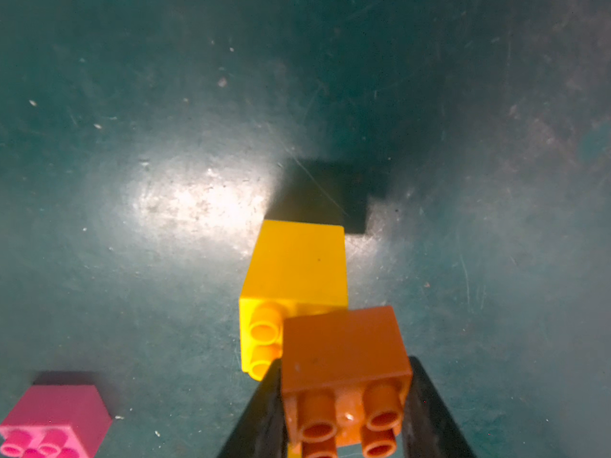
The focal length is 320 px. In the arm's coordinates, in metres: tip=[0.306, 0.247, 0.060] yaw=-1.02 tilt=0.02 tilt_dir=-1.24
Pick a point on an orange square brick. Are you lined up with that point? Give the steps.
Orange square brick: at (347, 373)
Going straight down, the gripper lands at: (336, 380)
Gap right in the image ≈ 0.002 m
Gap up in the image ≈ 0.024 m
Image right, in the arm's axes = (cos(yaw), sin(yaw)) = (cos(-1.02), sin(-1.02)) = (0.523, -0.852)
Image up, in the arm's axes = (-sin(yaw), cos(yaw)) = (0.852, 0.523)
Move = gap right × image right + gap up × image up = 0.002 × (0.523, -0.852) + 0.024 × (0.852, 0.523) = (0.021, 0.011) m
New position = tip + move = (0.306, 0.247) + (0.021, 0.011) = (0.327, 0.258) m
Length of the move = √(0.021² + 0.011²) = 0.024 m
Lined up (within 0.02 m)? 0.024 ≥ 0.02, so no
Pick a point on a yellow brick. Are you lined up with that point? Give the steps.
Yellow brick: at (296, 275)
Going straight down, the gripper lands at: (336, 380)
Gap right in the image ≈ -0.012 m
Gap up in the image ≈ 0.022 m
Image right, in the arm's axes = (cos(yaw), sin(yaw)) = (cos(-1.02), sin(-1.02)) = (0.523, -0.852)
Image up, in the arm's axes = (-sin(yaw), cos(yaw)) = (0.852, 0.523)
Move = gap right × image right + gap up × image up = -0.012 × (0.523, -0.852) + 0.022 × (0.852, 0.523) = (0.012, 0.022) m
New position = tip + move = (0.306, 0.247) + (0.012, 0.022) = (0.318, 0.269) m
Length of the move = √(0.012² + 0.022²) = 0.025 m
Lined up (within 0.02 m)? 0.025 ≥ 0.02, so no
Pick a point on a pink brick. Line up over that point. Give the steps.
Pink brick: at (53, 429)
Going straight down, the gripper lands at: (336, 380)
Gap right in the image ≈ -0.131 m
Gap up in the image ≈ -0.070 m
Image right, in the arm's axes = (cos(yaw), sin(yaw)) = (cos(-1.02), sin(-1.02)) = (0.523, -0.852)
Image up, in the arm's axes = (-sin(yaw), cos(yaw)) = (0.852, 0.523)
Move = gap right × image right + gap up × image up = -0.131 × (0.523, -0.852) + (-0.070) × (0.852, 0.523) = (-0.128, 0.075) m
New position = tip + move = (0.306, 0.247) + (-0.128, 0.075) = (0.178, 0.322) m
Length of the move = √((-0.128)² + 0.075²) = 0.148 m
Lined up before moving (within 0.02 m)? 0.148 ≥ 0.02, so no
